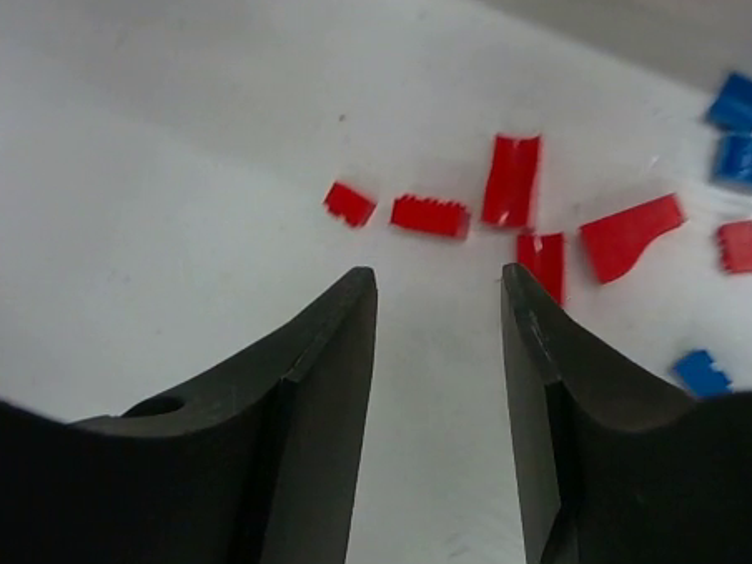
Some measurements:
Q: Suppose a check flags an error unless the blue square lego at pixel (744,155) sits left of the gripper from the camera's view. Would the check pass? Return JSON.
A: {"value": "no"}
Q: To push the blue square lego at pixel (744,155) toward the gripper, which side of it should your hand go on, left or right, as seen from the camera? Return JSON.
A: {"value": "right"}
